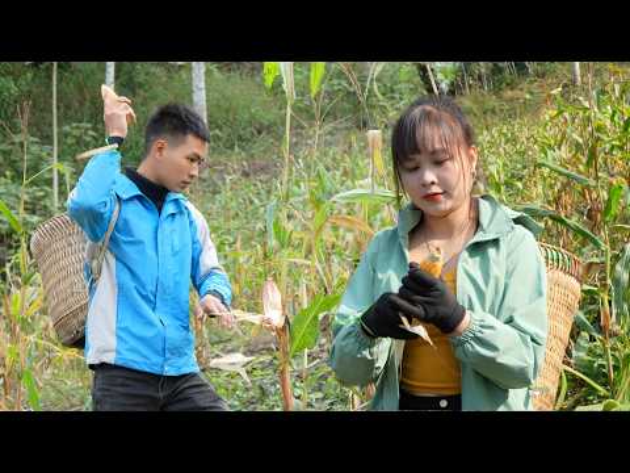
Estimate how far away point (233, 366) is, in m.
3.093
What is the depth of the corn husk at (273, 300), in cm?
277.9
